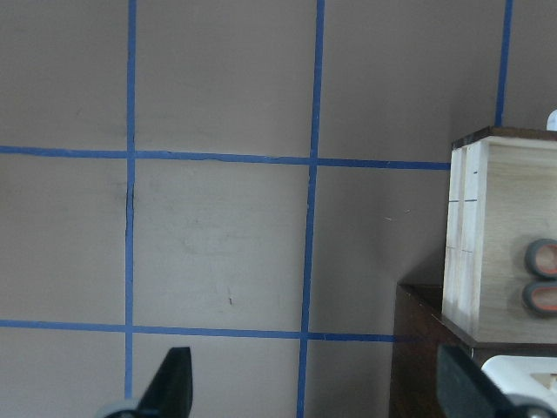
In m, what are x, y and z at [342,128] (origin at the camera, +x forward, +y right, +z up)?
(0.532, 0.079, 0.105)

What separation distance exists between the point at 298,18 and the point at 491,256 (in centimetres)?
36.9

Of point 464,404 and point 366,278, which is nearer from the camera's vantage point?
point 464,404

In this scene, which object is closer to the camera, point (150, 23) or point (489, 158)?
point (489, 158)

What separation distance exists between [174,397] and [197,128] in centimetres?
44.7

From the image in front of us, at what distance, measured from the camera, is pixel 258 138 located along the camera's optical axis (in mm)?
532

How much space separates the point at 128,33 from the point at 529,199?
1.702ft

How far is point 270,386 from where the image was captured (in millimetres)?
562

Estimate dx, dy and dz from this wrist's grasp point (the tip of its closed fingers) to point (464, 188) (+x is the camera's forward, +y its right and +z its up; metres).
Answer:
(0.247, 0.172, 0.078)

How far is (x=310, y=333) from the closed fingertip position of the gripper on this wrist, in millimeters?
413

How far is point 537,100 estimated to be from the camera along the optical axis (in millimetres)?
530

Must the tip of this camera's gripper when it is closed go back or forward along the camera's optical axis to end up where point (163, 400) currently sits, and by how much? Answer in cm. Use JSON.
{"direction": "back", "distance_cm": 4.9}

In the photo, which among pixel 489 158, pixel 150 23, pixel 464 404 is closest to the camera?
pixel 464 404

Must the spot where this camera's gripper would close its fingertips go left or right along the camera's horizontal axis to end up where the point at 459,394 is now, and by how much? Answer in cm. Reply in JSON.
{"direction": "right", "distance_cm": 4.5}

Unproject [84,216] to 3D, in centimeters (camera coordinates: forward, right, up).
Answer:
(54.0, -26.5, -1.1)

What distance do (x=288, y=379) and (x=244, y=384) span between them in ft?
0.20

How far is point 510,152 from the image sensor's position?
15.63 inches

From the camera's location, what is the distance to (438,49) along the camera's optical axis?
20.60 inches

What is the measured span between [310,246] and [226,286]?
0.415 ft

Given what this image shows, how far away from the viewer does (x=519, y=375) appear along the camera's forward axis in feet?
1.05

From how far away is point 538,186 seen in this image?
0.43 meters

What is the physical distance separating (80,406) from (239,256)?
0.31 m

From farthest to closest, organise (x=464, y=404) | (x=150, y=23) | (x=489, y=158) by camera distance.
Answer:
(x=150, y=23) → (x=489, y=158) → (x=464, y=404)

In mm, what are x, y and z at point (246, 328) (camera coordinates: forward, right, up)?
(555, -49, -166)

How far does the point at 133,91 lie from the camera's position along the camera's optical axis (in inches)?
20.69

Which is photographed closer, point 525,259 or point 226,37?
point 525,259

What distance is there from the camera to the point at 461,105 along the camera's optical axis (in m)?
0.53
